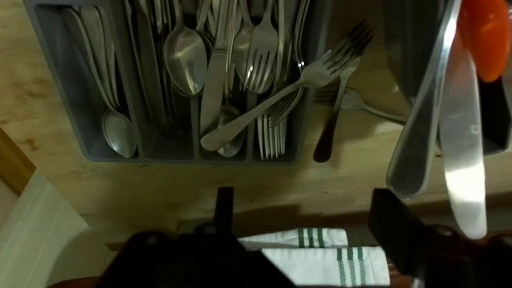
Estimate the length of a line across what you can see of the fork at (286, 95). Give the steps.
Physical size ≈ 20.9 cm
Opposite edges: (207, 150), (371, 38)
Size in pixels = √((371 - 207)² + (150 - 38)²) = 199 px
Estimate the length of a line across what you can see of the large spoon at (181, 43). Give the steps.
Physical size ≈ 3.6 cm
Opposite edges: (164, 44), (203, 42)
Size in pixels = √((203 - 164)² + (44 - 42)²) = 39 px
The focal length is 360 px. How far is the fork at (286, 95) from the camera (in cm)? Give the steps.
Distance = focal length · physical size / size in pixels = 360 · 20.9 / 199 = 37.8 cm
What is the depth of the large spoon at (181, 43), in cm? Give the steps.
Distance = focal length · physical size / size in pixels = 360 · 3.6 / 39 = 33.2 cm
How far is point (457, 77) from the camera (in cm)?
19.6
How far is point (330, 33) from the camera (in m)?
0.350
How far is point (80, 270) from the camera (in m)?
0.716
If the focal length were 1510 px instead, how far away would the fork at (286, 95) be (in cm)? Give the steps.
Distance = focal length · physical size / size in pixels = 1510 · 20.9 / 199 = 158.6 cm
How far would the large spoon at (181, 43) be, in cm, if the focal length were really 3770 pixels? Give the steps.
Distance = focal length · physical size / size in pixels = 3770 · 3.6 / 39 = 348.0 cm
